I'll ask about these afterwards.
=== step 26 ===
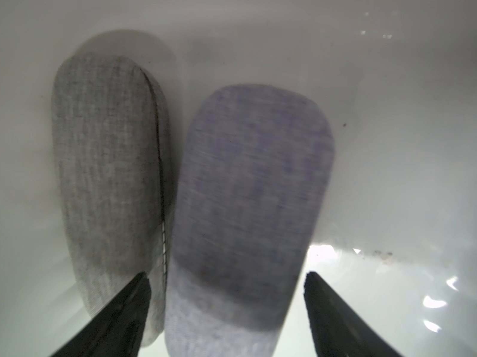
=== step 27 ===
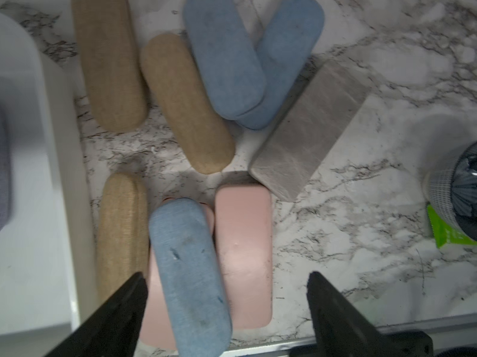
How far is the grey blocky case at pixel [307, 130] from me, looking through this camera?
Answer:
245 mm
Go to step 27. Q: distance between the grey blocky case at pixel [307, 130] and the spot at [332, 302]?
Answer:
200 mm
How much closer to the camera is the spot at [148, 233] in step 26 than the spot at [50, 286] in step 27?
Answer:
139 mm
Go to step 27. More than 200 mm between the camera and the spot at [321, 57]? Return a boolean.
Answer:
True
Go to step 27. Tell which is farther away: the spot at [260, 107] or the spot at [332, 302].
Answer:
The spot at [260, 107]
